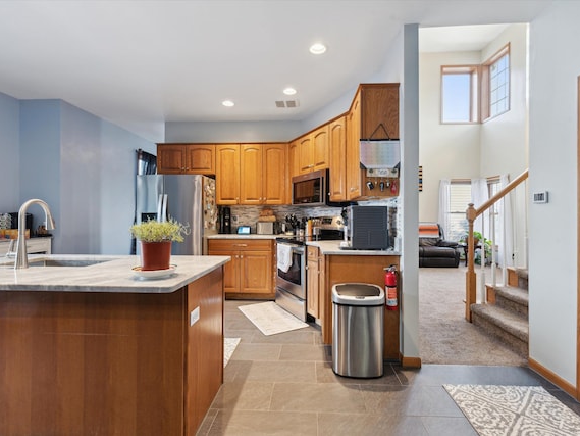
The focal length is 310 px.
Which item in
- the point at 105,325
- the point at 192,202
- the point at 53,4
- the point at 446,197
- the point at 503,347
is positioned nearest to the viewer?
the point at 105,325

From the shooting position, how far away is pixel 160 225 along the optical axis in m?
1.61

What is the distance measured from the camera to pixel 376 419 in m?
1.89

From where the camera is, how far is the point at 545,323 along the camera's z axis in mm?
2326

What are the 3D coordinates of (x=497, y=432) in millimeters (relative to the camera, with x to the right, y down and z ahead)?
(1178, 1212, 1756)

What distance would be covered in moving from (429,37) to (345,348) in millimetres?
8693

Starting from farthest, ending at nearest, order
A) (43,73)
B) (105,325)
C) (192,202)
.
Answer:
(192,202), (43,73), (105,325)

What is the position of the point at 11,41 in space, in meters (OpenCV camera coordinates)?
(-2.49, -1.58, 2.80)

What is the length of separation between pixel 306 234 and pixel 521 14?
3.21m

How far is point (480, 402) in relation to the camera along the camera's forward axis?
204 centimetres

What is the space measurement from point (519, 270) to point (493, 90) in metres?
6.68

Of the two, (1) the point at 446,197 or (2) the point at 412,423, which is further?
(1) the point at 446,197

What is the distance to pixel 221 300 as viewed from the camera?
2.27 metres

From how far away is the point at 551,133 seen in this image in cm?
227

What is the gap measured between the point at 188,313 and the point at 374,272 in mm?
1718

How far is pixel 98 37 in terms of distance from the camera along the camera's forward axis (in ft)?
8.97

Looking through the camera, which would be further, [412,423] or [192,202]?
[192,202]

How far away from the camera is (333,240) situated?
3870 millimetres

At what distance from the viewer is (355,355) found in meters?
2.37

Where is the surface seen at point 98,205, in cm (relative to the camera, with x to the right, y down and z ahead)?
(-308, -20, 502)

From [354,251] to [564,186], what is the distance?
1562 mm

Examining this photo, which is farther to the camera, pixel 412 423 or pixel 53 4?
pixel 53 4

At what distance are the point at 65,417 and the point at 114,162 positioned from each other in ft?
15.7
